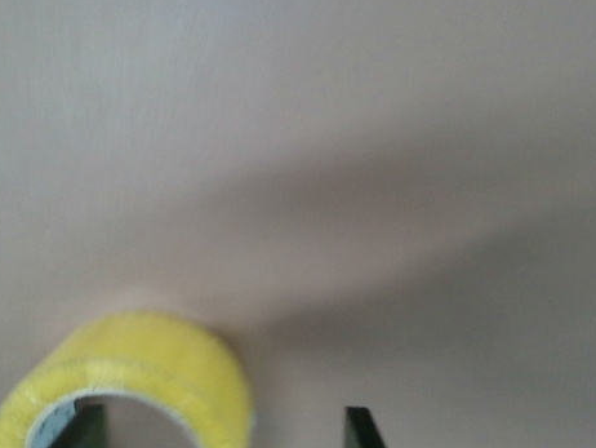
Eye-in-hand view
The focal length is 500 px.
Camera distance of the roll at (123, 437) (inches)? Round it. 10 in
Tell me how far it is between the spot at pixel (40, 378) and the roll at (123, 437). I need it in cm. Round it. 8 cm
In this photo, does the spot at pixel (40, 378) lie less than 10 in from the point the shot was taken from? yes
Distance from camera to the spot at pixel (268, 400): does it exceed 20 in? no
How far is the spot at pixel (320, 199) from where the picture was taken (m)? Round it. 0.23 m
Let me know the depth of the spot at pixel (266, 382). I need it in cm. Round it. 25 cm
